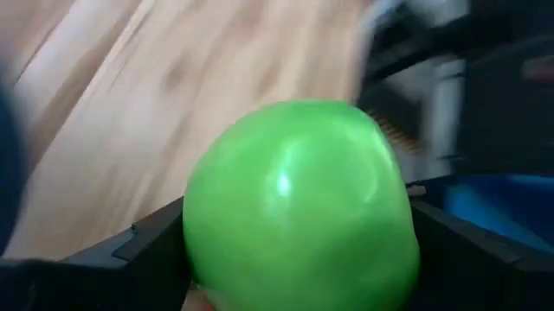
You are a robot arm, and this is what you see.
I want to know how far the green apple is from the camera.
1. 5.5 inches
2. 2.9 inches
2.

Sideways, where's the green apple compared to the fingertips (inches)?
left: 0.2 inches

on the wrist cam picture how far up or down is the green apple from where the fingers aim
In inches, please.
up: 0.7 inches

